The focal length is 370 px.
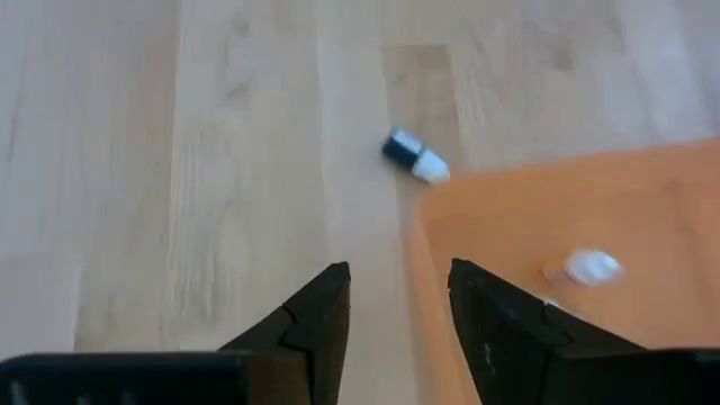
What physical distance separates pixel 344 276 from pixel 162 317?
15.7cm

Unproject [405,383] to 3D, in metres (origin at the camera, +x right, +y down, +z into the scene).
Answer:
(0.024, 0.098, 0.202)

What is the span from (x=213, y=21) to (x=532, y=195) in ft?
0.793

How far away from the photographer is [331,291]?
0.082 meters

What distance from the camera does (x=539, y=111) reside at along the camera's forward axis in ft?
0.810

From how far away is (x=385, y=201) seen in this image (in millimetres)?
225

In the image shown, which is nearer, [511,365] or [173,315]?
[511,365]

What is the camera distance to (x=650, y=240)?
23.1cm

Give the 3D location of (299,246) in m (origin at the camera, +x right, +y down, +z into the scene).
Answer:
(-0.037, 0.024, 0.216)

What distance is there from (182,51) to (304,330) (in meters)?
0.240

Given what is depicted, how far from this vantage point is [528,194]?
23.3 centimetres

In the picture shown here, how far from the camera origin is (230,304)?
8.08 inches

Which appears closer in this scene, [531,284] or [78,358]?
[78,358]

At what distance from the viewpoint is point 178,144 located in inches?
8.84

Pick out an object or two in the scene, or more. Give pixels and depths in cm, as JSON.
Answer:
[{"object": "blue-topped bottle", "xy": [415, 156], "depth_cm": 22.1}]

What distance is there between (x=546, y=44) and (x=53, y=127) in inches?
13.03

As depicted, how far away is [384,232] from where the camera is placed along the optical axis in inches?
8.70

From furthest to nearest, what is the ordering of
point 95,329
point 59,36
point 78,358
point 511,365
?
point 59,36
point 95,329
point 511,365
point 78,358
